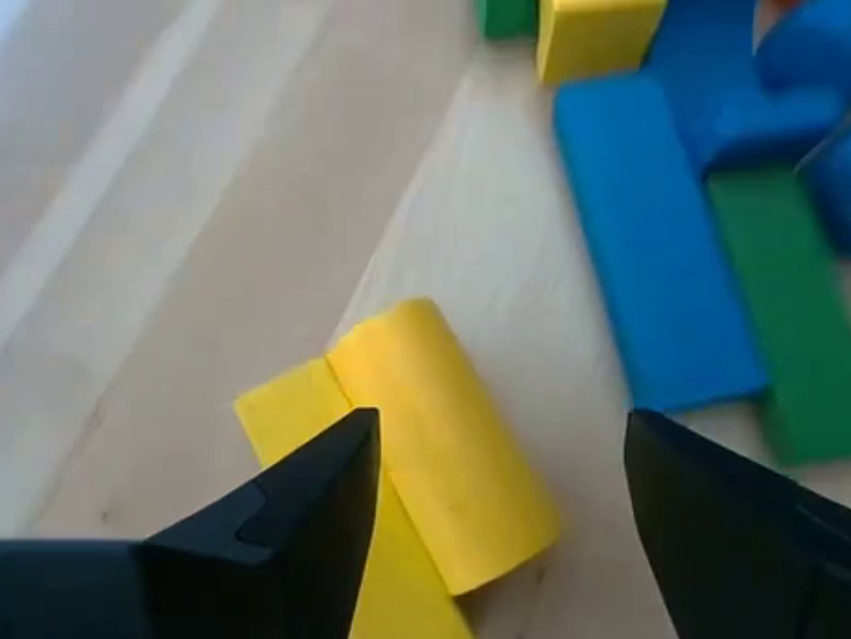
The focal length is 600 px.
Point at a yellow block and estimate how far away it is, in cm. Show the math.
Position in the image: (597, 34)
Edges: (538, 42), (649, 42)
Size in the image = 649 − 538 = 111 px
True size ≈ 3.0 cm
Distance = focal length × true size / size in the image = 600 × 3.0 / 111 = 16.2 cm
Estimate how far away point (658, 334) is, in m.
0.14
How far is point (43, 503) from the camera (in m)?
0.15
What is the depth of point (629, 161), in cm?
15.4
